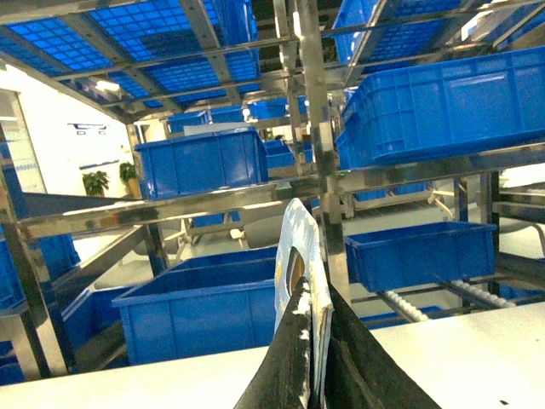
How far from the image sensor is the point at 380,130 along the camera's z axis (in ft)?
2.170

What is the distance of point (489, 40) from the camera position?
113.7 cm

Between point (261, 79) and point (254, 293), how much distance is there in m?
0.719

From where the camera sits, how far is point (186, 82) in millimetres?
1110

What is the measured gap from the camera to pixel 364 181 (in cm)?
66.8

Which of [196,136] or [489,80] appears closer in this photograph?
[489,80]

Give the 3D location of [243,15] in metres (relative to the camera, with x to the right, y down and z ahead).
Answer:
(-0.118, -0.561, 0.979)

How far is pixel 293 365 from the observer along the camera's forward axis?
6.5 cm

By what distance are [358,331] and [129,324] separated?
0.866 m

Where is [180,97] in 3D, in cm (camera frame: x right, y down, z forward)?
(-38.0, -41.5, 124.8)

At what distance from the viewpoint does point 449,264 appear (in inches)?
46.21

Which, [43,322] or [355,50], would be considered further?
[355,50]

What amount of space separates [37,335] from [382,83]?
91.5cm

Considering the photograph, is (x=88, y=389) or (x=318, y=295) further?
(x=88, y=389)

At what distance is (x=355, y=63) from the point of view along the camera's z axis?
44.00 inches

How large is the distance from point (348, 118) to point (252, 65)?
0.415 m

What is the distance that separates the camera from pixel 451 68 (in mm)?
654
